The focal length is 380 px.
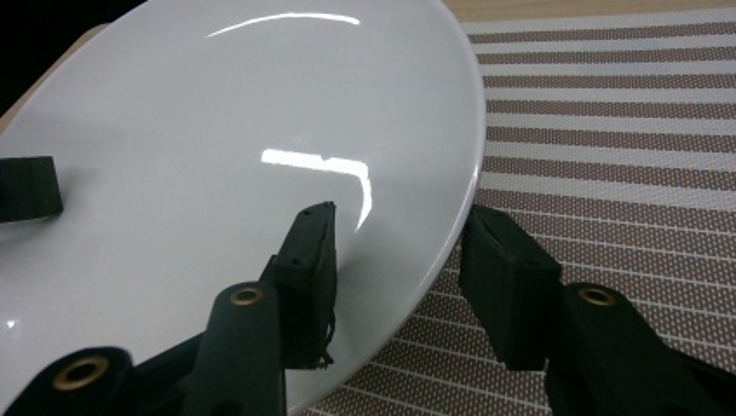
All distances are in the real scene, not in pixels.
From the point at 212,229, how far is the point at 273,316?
82 mm

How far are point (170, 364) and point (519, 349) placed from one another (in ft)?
0.206

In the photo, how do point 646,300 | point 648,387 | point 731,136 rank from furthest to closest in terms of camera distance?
point 731,136 → point 646,300 → point 648,387

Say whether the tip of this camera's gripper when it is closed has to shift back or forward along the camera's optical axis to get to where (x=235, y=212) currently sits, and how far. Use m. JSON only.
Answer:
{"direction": "forward", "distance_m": 0.022}

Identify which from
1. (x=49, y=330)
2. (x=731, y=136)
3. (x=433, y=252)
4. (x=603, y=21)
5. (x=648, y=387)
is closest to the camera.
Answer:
(x=648, y=387)

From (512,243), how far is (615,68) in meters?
0.214

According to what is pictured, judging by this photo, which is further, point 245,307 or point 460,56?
point 460,56

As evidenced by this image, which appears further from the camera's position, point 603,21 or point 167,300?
point 603,21

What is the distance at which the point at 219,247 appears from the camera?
127mm

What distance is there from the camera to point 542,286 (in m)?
0.069

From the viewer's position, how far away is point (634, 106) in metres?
0.210

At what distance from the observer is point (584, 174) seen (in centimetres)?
19.6

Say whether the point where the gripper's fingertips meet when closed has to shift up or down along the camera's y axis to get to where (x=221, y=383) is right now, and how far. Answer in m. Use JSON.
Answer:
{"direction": "down", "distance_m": 0.017}

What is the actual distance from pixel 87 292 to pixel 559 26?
0.991ft

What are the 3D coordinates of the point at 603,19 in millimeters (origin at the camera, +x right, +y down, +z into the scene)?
(157, -125, 250)

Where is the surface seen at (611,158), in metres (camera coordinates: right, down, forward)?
(0.128, -0.026, 0.197)

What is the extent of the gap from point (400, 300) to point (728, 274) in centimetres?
16.2

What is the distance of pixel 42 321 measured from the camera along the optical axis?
11.8cm

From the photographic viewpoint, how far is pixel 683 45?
223 mm

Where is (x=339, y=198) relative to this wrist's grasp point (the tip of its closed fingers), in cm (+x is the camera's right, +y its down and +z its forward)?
(-1.7, -0.9, 0.2)

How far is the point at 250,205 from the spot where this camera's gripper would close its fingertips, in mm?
55

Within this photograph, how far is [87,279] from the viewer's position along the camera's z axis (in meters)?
0.129

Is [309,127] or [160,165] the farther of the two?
[160,165]

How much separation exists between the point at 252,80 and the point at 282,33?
0.025m

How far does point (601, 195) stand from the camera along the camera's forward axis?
18.8 cm

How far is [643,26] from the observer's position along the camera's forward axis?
0.238m

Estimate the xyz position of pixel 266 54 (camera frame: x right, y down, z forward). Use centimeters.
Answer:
(-4.4, -6.7, 16.6)
